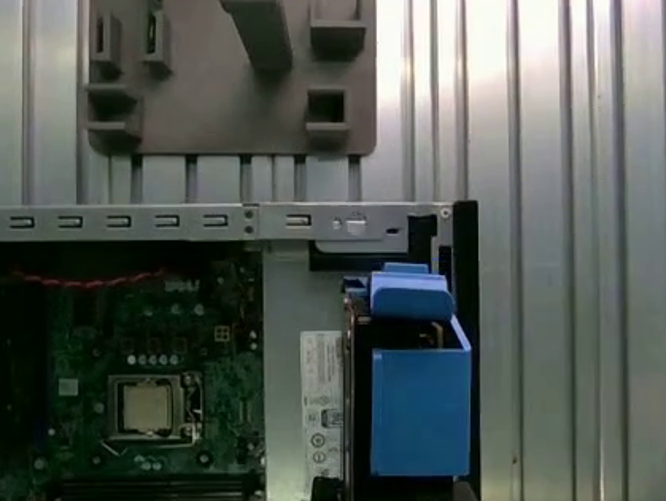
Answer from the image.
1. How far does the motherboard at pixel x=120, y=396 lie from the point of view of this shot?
438 mm or so.
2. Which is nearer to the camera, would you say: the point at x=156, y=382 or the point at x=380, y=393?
Looks like the point at x=380, y=393.
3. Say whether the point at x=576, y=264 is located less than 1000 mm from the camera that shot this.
yes
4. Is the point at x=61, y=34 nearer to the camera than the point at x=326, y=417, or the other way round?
The point at x=326, y=417.
